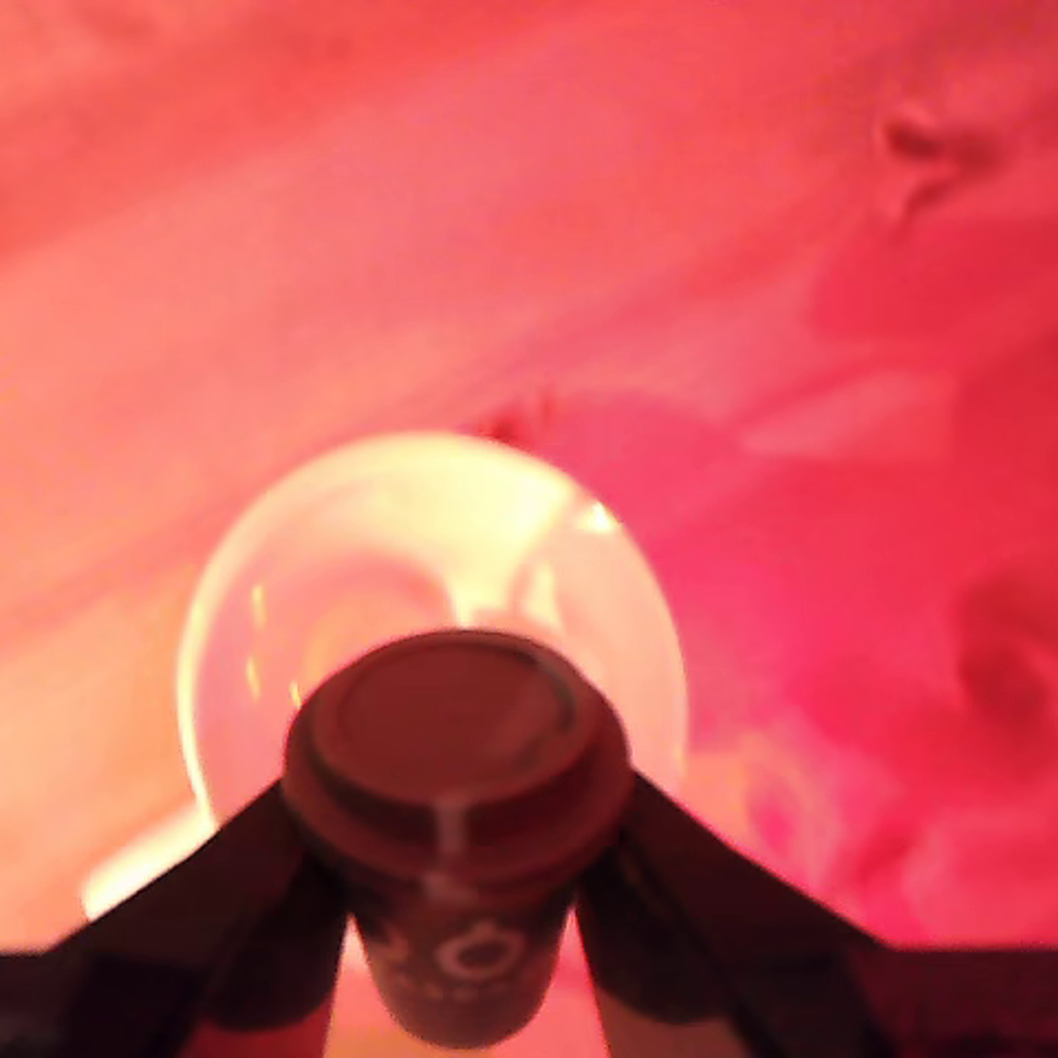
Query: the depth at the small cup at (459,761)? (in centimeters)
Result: The depth is 8.8 centimeters.
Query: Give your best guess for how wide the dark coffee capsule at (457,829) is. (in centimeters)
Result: I'd put it at 2.9 centimeters.
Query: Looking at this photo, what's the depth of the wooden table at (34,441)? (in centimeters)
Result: Estimated at 24.9 centimeters.
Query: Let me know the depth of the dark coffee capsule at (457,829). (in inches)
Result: Estimated at 3.3 inches.
